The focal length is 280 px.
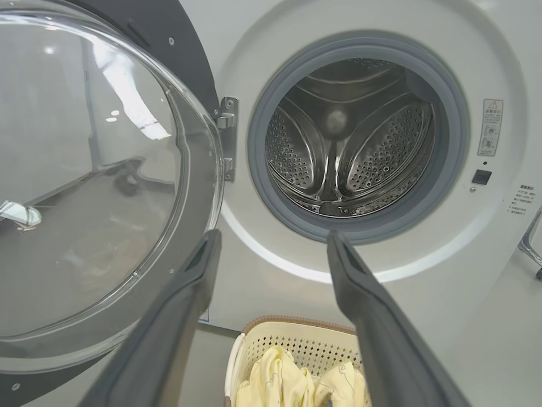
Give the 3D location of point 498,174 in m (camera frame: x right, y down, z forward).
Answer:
(0.329, -0.042, 0.392)

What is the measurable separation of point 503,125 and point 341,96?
373 millimetres

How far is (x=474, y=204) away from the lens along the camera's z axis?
42.2cm

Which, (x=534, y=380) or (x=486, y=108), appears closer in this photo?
(x=486, y=108)

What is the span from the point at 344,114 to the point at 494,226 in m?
0.41

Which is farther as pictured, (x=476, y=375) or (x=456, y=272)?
(x=476, y=375)

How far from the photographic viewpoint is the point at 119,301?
30.5 cm

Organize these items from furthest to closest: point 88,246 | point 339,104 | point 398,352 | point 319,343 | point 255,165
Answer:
point 339,104
point 319,343
point 255,165
point 88,246
point 398,352

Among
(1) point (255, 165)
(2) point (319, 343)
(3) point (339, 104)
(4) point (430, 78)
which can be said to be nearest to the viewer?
(4) point (430, 78)

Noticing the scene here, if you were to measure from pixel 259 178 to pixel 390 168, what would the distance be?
1.460ft

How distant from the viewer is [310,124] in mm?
729

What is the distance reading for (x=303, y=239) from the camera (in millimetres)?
508

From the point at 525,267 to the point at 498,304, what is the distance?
1.135 ft

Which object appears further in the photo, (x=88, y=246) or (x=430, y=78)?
(x=430, y=78)

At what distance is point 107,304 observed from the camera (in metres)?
0.30

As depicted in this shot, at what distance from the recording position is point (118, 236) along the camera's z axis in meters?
0.31

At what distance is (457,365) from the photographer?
631 mm

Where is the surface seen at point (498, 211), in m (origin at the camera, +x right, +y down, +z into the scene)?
(0.337, 0.012, 0.402)

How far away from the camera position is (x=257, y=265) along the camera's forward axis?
1.724 ft

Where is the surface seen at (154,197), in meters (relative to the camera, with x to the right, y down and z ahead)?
(-0.135, -0.006, 0.325)

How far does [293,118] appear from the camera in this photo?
716 millimetres

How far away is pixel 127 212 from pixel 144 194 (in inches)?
1.07

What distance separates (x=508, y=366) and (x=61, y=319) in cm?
90.1
